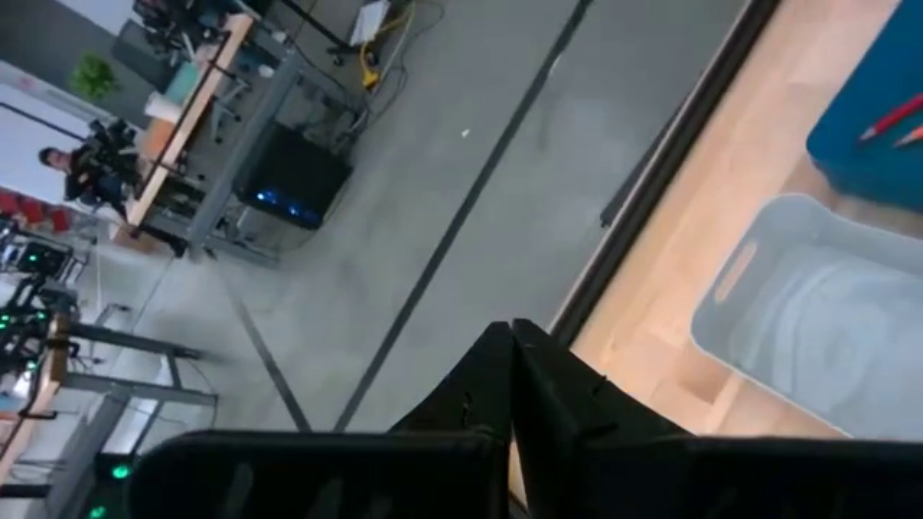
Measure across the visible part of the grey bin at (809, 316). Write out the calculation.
Real size ≈ 14.3 cm
Edges: (797, 404), (867, 226)
Size in pixels = sqrt((867 - 797)^2 + (404 - 226)^2) = 191 px
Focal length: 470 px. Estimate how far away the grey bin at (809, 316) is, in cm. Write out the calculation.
Distance = focal length * real size / size in pixels = 470 * 14.3 / 191 = 35.2 cm
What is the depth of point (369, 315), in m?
2.18
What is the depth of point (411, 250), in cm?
214.5
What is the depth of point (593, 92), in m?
1.75
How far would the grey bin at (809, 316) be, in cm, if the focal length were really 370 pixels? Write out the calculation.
Distance = focal length * real size / size in pixels = 370 * 14.3 / 191 = 27.7 cm
